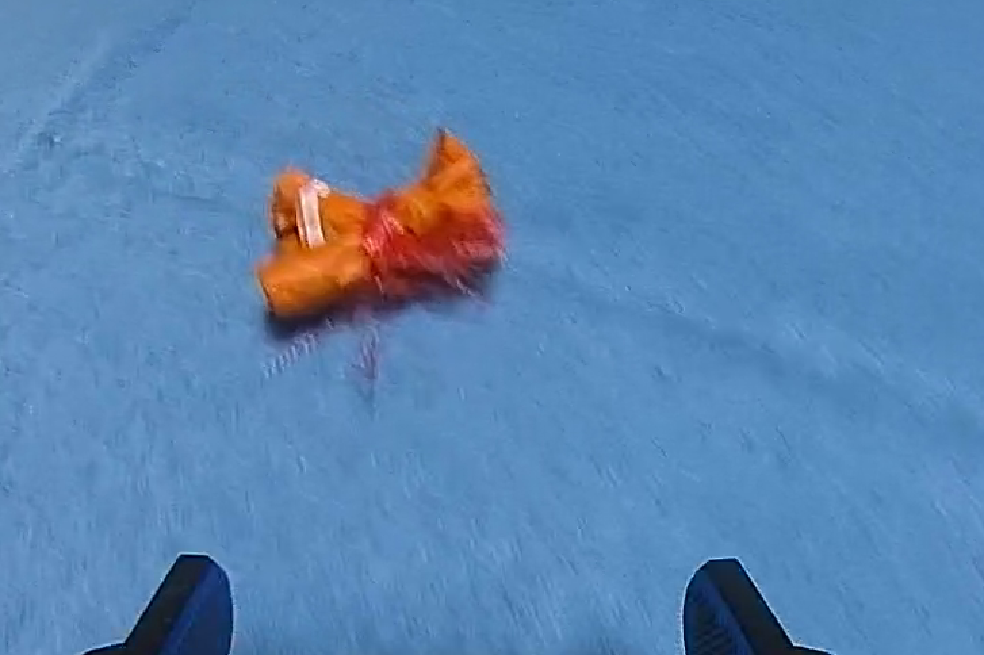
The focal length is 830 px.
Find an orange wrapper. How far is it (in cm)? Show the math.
Location: (376, 244)
Edges: (265, 259), (492, 199)
Apparent span = √((492 − 265)² + (259 − 199)²) = 235 px
True span ≈ 6.6 cm
Depth = focal length × true span / apparent span = 830 × 6.6 / 235 = 23.3 cm
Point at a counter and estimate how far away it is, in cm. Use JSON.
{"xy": [842, 203], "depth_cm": 23.0}
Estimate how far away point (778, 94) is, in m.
0.265
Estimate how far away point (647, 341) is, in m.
0.215
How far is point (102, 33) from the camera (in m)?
0.405
